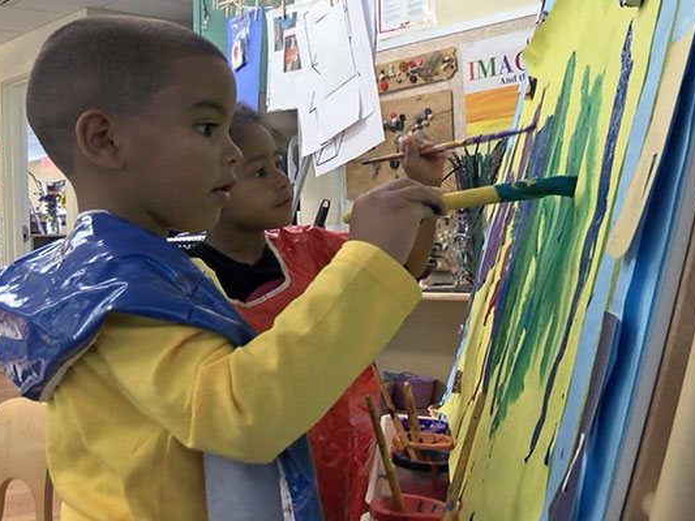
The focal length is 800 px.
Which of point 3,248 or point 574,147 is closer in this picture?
point 574,147

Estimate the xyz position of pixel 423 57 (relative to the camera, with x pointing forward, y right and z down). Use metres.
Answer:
(2.16, 0.20, -0.55)

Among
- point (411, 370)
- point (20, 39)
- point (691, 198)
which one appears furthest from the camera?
point (20, 39)

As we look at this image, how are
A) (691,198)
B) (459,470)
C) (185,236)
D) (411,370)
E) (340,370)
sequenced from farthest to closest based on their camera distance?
(411,370) > (185,236) > (459,470) > (340,370) > (691,198)

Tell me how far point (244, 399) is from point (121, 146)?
9.1 inches

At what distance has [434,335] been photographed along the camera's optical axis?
221cm

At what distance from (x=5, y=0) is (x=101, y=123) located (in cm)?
417

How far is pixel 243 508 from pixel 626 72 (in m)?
0.39

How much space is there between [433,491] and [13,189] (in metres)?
4.79

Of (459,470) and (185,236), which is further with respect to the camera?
(185,236)

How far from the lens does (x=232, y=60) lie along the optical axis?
2.36 meters

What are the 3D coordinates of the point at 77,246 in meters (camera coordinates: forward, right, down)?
(0.58, -0.19, -0.01)

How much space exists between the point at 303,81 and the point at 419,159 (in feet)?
3.89

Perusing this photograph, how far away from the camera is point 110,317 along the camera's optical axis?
1.74 ft

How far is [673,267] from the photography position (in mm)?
346

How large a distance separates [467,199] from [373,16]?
52.5 inches

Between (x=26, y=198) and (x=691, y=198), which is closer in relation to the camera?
(x=691, y=198)

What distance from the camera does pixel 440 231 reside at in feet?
6.62

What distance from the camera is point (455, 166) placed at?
6.02 feet

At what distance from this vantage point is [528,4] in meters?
1.95

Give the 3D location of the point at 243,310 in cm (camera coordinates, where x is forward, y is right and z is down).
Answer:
(104, -14, 7)

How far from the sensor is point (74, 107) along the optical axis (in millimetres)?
609

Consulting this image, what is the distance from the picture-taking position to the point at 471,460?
2.50ft
